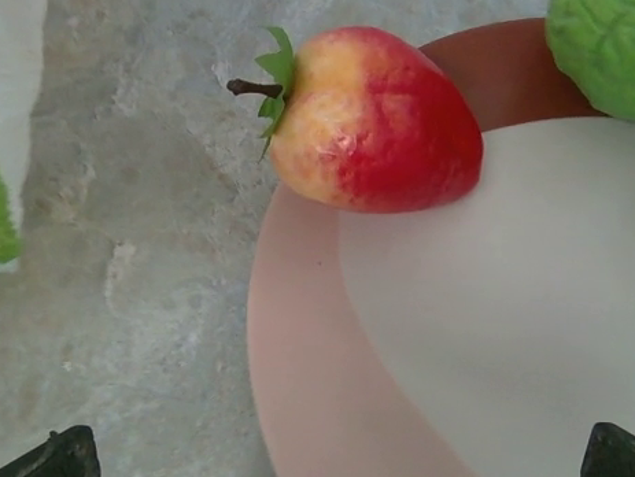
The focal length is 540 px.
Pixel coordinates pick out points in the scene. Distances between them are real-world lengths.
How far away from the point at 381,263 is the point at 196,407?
8.0 cm

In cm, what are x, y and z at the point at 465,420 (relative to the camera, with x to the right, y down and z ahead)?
(4.8, 5.9, 17.0)

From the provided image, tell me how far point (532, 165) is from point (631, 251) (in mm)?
48

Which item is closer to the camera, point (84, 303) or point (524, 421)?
point (524, 421)

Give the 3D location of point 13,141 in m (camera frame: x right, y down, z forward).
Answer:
(-0.068, -0.022, 0.122)

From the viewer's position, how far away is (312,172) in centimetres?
16.4

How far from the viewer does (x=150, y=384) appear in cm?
18.0

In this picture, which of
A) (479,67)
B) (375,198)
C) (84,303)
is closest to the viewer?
(375,198)

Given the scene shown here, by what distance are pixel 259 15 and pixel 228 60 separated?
28mm

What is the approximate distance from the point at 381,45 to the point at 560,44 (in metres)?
0.073

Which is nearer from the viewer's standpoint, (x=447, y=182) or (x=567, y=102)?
(x=447, y=182)

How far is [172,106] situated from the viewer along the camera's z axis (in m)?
0.224

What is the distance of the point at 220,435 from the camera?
0.173 meters

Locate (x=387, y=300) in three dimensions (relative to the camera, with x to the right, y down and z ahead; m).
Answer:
(0.024, 0.022, 0.186)

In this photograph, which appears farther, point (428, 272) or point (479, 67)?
point (479, 67)

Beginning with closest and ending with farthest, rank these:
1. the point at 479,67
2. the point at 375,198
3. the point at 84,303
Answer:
the point at 375,198, the point at 84,303, the point at 479,67

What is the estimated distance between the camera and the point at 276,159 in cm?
17.3

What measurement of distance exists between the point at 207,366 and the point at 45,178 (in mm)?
101

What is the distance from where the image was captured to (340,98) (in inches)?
6.18

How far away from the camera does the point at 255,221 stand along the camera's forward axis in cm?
20.3

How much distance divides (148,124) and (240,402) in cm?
11.8

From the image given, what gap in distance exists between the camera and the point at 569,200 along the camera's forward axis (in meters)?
0.199

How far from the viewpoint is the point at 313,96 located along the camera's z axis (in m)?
0.160
